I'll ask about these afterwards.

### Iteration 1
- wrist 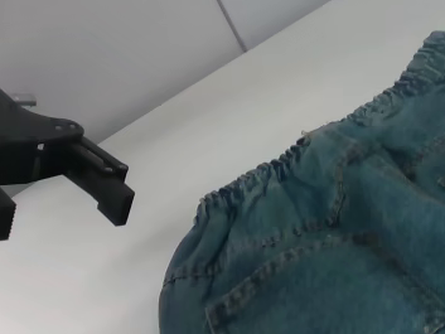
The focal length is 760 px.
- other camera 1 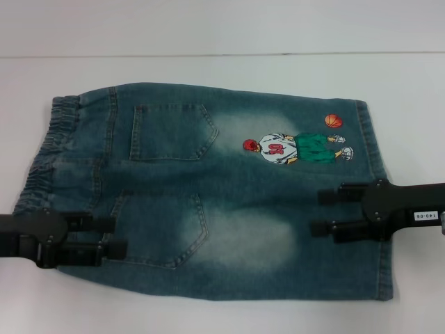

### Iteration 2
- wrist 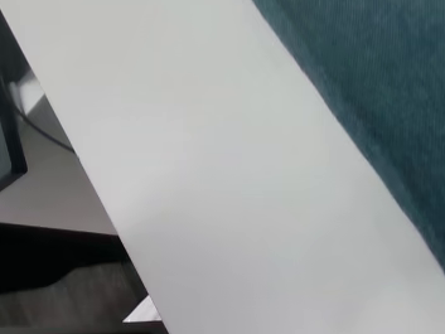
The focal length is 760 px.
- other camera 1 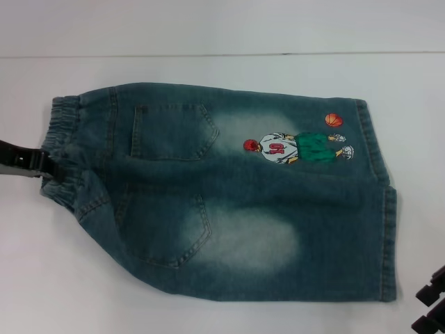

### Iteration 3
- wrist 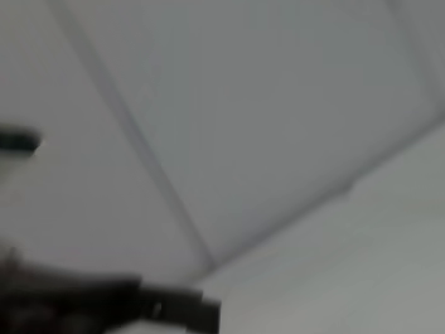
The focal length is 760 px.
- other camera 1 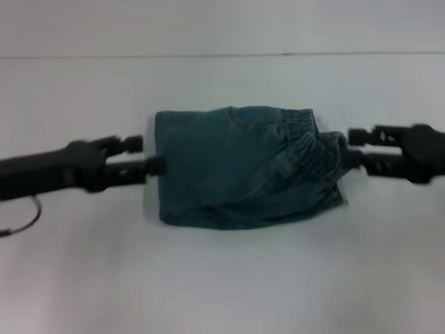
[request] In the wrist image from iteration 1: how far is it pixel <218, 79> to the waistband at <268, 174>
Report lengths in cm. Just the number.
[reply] 33.1
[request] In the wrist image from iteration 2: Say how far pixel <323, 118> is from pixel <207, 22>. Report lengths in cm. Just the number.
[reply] 7.2
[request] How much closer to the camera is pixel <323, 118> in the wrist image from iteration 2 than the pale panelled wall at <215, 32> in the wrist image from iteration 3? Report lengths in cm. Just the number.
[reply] 62.4
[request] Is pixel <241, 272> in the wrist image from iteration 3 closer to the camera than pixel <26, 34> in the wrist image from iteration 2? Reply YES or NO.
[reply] NO
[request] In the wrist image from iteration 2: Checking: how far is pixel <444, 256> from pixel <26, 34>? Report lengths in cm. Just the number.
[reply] 24.4
